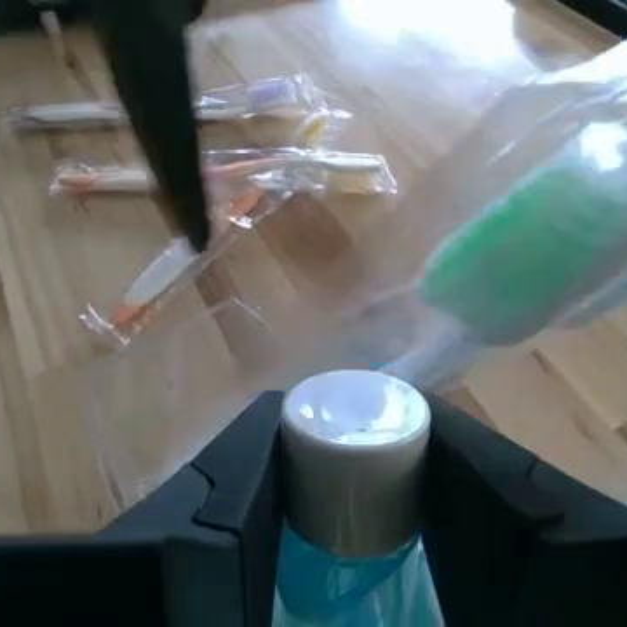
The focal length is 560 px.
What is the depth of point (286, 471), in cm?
8.6
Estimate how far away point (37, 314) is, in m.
0.267
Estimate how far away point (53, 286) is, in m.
0.278
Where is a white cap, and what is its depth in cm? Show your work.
Position in the image: (352, 410)
Endpoints: (355, 371), (355, 556)
Span in pixels = 556 - 371 = 185 px
True span ≈ 2.8 cm
Distance = focal length * true span / span in pixels = 560 * 2.8 / 185 = 8.5 cm
